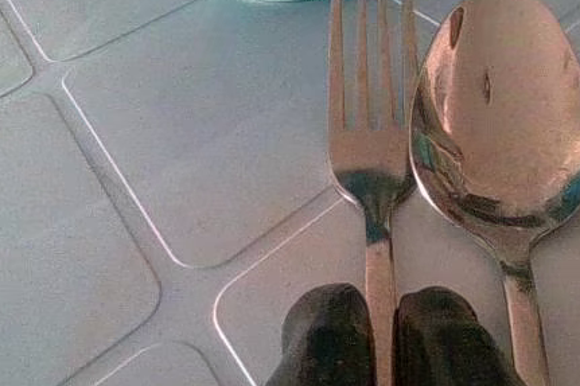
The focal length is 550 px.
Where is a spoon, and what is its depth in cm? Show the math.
Position in the image: (503, 123)
Edge pixels: (416, 176), (577, 208)
Span in the image = sqrt((577 - 416)**2 + (208 - 176)**2) = 164 px
Real span ~ 3.4 cm
Distance = focal length * real span / span in the image = 550 * 3.4 / 164 = 11.4 cm
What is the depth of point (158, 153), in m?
0.139
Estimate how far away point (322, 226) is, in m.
0.121
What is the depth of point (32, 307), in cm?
11.5
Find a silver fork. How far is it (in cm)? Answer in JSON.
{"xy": [369, 160], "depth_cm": 12.9}
